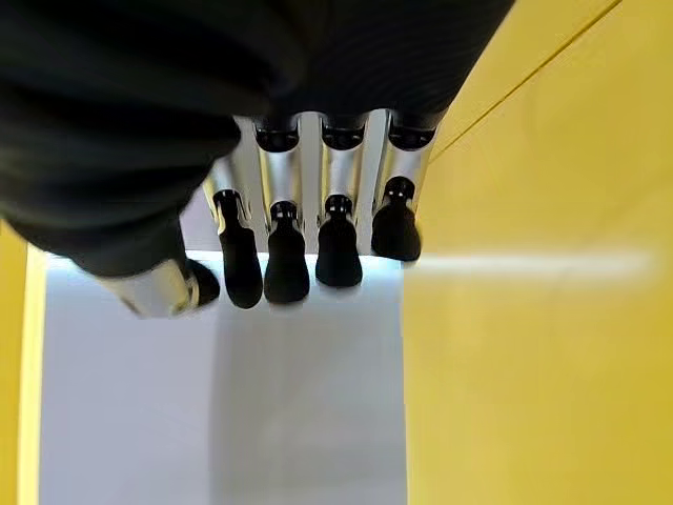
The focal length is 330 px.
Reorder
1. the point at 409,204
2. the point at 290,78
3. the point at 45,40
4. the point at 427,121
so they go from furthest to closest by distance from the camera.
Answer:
1. the point at 409,204
2. the point at 427,121
3. the point at 290,78
4. the point at 45,40

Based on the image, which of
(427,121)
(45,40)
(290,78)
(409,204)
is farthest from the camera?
(409,204)

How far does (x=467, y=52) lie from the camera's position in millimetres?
68

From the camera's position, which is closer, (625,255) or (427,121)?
(427,121)

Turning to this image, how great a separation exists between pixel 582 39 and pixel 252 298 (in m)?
0.22

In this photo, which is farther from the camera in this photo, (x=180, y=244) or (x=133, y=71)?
(x=180, y=244)

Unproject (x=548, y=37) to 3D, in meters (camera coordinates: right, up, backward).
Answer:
(0.137, 0.139, -0.199)

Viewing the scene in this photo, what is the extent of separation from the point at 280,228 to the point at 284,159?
0.03 meters

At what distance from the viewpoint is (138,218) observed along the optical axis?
0.06 m

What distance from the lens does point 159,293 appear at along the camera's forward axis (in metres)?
0.08

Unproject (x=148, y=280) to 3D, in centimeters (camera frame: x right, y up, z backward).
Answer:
(-4.0, -0.3, -7.7)

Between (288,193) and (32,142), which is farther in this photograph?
(288,193)

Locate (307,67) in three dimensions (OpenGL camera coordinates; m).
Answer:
(-0.003, 0.039, -0.065)

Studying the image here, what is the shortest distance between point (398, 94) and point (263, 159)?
69mm

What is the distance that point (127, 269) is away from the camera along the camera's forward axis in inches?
2.79

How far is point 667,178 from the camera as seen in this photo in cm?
13.3

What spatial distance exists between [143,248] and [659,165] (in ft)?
0.63

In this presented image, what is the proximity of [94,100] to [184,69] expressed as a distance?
0.48 inches

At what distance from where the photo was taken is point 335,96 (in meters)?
0.07

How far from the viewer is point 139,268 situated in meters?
0.07

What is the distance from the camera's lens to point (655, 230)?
13.7cm

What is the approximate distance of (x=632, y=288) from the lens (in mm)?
146
